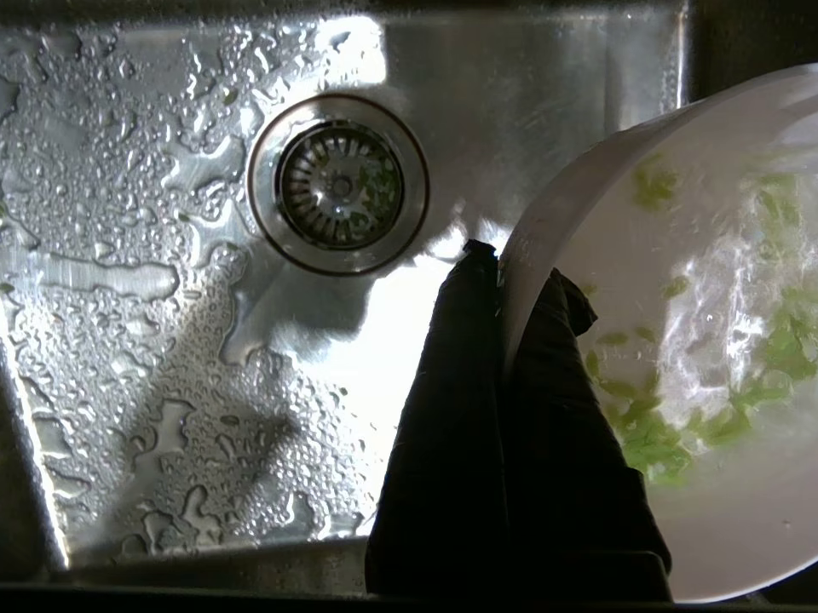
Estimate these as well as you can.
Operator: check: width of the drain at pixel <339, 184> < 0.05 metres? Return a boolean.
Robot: False
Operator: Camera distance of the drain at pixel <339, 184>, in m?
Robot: 0.380 metres.
